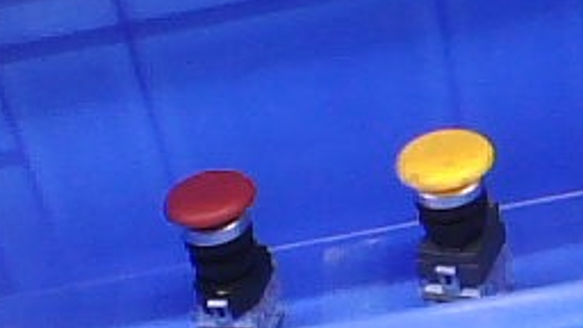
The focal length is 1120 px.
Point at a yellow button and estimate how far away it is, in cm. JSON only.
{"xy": [440, 162], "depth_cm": 44.3}
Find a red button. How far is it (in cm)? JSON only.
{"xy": [208, 201], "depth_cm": 45.8}
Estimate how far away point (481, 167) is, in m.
0.435
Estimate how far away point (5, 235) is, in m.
0.547
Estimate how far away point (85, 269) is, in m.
0.557
